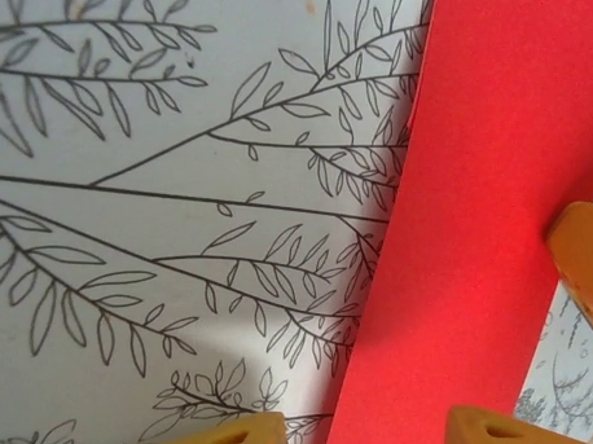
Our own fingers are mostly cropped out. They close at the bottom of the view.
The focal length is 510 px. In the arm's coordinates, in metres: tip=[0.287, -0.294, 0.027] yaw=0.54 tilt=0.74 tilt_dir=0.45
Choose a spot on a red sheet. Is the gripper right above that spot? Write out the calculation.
Red sheet: pixel (552, 30)
Going straight down, the gripper lands at: (309, 384)
Offset right in the picture: about 0.071 m
Offset up in the picture: about 0.061 m
Picture right, in the arm's axes = (cos(yaw), sin(yaw)) = (cos(0.54), sin(0.54)) = (0.858, 0.514)
Picture up, in the arm's axes = (-sin(yaw), cos(yaw)) = (-0.514, 0.858)
Move = offset right * picture right + offset up * picture up = 0.071 * (0.858, 0.514) + 0.061 * (-0.514, 0.858) = (0.030, 0.089) m
Goal = tip + move = (0.287, -0.294) + (0.030, 0.089) = (0.317, -0.205) m
Length of the move = sqrt(0.030^2 + 0.089^2) = 0.094 m
Lined up (within 0.02 m)? 0.094 >= 0.02, so no
